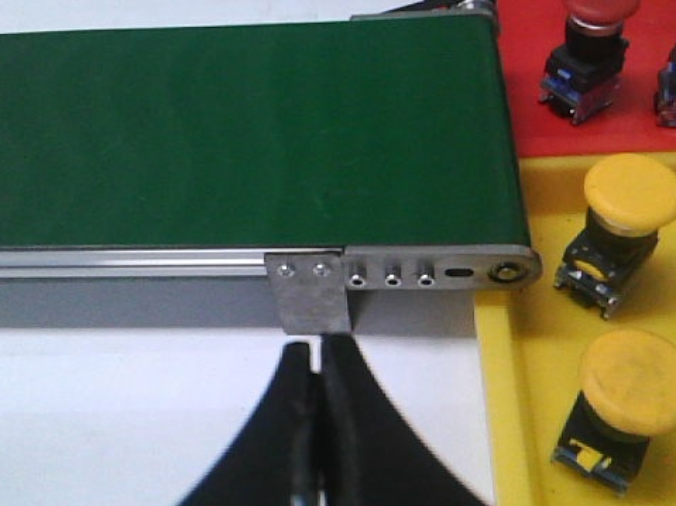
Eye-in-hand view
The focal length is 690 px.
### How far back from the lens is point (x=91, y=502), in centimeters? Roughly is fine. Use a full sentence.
The camera is separated from point (x=91, y=502) by 31 cm.

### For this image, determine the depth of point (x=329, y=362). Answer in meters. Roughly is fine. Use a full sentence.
The distance from the camera to point (x=329, y=362) is 0.10 m.

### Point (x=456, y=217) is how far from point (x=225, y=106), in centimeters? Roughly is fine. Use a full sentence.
A straight line from point (x=225, y=106) to point (x=456, y=217) would be 13 cm long.

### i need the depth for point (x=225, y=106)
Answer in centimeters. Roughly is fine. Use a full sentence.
Relative to the camera, point (x=225, y=106) sits at a depth of 34 cm.

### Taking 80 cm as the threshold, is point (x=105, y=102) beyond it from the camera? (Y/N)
N

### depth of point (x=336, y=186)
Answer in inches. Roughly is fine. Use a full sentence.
Relative to the camera, point (x=336, y=186) sits at a depth of 12 in.

